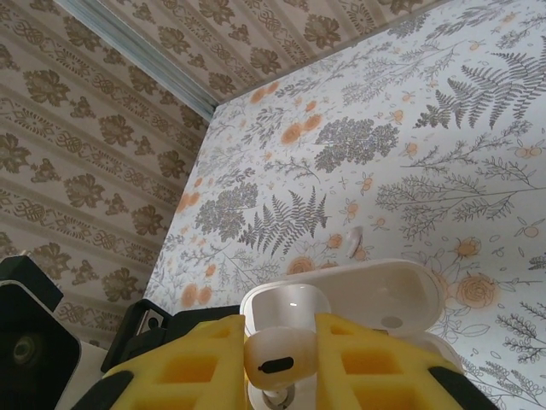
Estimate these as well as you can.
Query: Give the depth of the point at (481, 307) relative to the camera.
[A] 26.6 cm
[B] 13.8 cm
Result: A
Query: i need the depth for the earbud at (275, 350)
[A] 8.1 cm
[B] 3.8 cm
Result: A
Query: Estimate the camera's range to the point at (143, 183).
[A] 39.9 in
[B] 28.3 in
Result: B
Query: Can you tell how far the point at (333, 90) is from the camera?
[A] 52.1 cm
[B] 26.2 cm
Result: A
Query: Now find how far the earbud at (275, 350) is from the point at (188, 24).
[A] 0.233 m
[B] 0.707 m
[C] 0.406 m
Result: B
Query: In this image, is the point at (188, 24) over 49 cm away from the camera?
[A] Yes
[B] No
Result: A
